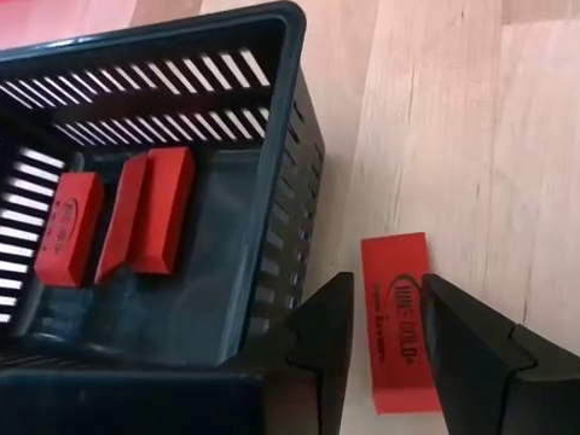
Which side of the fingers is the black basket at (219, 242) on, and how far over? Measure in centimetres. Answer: 6.0 centimeters left
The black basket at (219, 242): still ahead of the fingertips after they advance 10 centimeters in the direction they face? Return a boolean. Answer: false
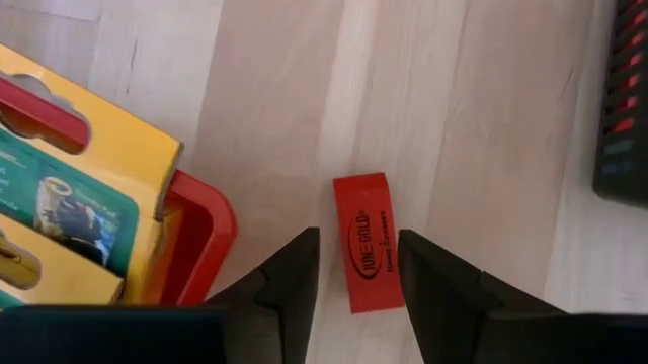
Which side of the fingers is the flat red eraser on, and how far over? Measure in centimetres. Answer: 0.5 centimeters right
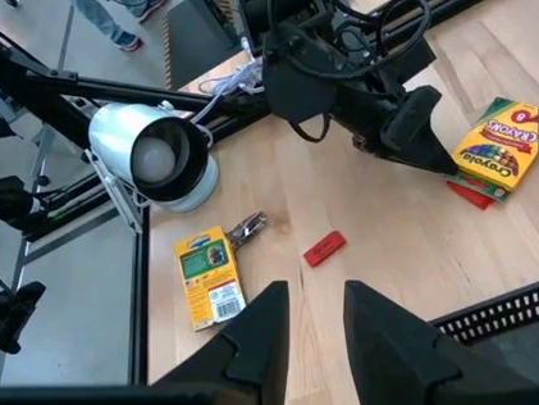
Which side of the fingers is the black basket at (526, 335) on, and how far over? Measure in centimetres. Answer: 19.6 centimeters right
